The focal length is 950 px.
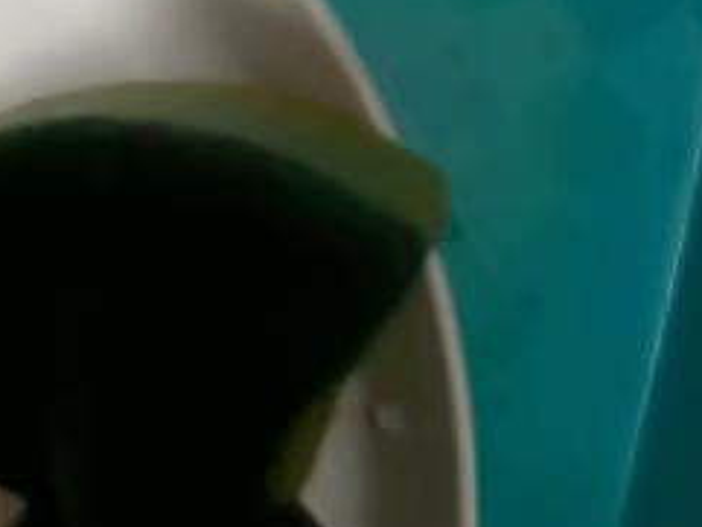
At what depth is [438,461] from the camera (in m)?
0.11

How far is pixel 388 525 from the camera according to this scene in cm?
11.0

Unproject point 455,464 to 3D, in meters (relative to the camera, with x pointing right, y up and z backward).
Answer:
(0.011, -0.022, -0.108)

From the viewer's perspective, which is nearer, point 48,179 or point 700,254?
point 48,179

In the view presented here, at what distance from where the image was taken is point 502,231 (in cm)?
12.0

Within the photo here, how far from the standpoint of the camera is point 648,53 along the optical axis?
4.86 inches

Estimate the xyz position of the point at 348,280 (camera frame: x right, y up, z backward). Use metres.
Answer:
(-0.001, -0.002, -0.096)

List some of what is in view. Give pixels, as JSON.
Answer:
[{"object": "dark green sponge", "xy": [135, 312]}]

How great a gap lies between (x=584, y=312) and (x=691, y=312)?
13mm

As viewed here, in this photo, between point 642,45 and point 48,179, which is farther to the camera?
point 642,45

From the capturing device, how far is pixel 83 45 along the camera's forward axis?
105 mm

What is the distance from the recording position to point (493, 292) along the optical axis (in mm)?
120

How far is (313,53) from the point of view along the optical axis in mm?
103

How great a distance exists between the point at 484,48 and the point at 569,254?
0.089 ft

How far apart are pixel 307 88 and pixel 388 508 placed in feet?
0.16

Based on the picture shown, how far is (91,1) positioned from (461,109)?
0.152 ft

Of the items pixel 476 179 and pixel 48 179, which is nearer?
pixel 48 179

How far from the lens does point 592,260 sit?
12.3 cm
